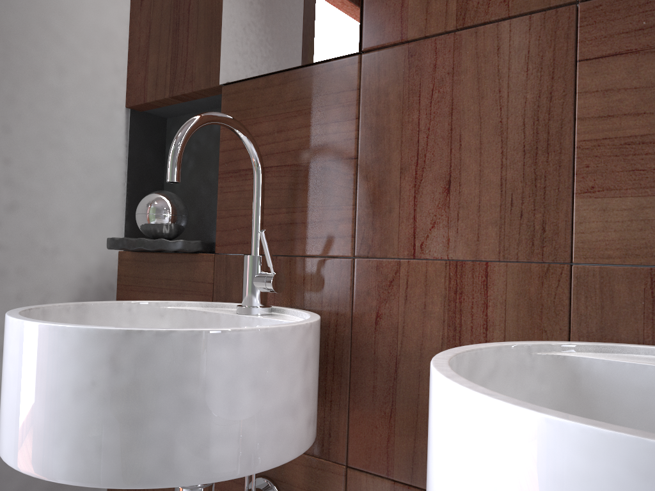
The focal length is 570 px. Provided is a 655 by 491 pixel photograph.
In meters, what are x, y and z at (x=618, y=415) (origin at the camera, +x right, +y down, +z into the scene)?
(0.29, 0.17, 0.57)

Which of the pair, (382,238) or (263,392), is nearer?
(263,392)

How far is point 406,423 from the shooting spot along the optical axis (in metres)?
0.80

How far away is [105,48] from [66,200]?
34 cm

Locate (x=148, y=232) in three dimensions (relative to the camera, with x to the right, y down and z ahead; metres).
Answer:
(-0.35, -0.03, 1.11)

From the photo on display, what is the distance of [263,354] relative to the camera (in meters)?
0.65

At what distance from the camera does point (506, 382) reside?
58 centimetres

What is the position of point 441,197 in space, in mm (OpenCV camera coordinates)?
(157, -66, 787)

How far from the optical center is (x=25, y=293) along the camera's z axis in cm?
109

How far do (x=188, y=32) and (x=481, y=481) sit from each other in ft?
3.44

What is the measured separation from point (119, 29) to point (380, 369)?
94 centimetres

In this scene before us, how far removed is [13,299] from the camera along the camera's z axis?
1.08 meters

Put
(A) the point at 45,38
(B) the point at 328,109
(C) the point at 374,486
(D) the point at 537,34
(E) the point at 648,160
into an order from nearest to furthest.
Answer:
(E) the point at 648,160 < (D) the point at 537,34 < (C) the point at 374,486 < (B) the point at 328,109 < (A) the point at 45,38

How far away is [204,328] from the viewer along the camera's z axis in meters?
0.62

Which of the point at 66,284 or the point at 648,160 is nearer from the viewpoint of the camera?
the point at 648,160

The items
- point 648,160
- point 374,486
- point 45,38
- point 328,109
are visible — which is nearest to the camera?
point 648,160

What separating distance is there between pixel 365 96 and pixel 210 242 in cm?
44

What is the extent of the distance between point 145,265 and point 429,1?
2.48ft

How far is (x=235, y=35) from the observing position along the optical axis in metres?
1.05

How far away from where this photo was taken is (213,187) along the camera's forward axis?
49.0 inches

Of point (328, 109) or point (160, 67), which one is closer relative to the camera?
point (328, 109)

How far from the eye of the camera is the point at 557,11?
703 mm

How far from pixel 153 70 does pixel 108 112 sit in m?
0.14
